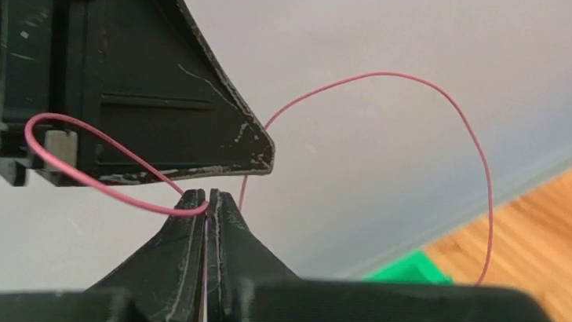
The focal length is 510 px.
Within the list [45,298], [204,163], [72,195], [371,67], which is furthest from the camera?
[371,67]

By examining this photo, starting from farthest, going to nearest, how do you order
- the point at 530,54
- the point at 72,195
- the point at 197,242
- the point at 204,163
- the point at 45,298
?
the point at 530,54, the point at 72,195, the point at 204,163, the point at 197,242, the point at 45,298

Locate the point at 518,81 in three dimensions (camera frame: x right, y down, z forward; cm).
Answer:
(20.8, -7.3, 49.6)

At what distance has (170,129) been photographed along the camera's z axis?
0.152 metres

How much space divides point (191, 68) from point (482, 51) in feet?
1.238

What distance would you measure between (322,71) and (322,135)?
59 mm

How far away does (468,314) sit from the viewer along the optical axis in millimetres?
36

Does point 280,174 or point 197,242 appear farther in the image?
point 280,174

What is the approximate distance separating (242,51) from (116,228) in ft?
0.619

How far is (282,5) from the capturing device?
0.393 meters

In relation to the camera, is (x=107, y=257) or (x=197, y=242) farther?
(x=107, y=257)

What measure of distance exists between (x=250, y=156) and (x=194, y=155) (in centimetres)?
2.5

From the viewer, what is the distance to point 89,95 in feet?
0.392

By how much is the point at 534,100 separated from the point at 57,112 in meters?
0.488

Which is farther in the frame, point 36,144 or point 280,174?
point 280,174

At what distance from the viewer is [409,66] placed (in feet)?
1.487

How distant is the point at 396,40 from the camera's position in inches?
17.27

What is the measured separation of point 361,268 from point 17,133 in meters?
0.465

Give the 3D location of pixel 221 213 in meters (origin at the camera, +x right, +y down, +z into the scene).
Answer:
(-0.016, 0.012, 0.120)

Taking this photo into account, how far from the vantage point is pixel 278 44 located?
15.99 inches

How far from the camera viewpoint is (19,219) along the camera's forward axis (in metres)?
0.400

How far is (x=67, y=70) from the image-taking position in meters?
0.116

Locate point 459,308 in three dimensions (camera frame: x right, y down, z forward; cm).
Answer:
(1.1, 1.0, 3.6)
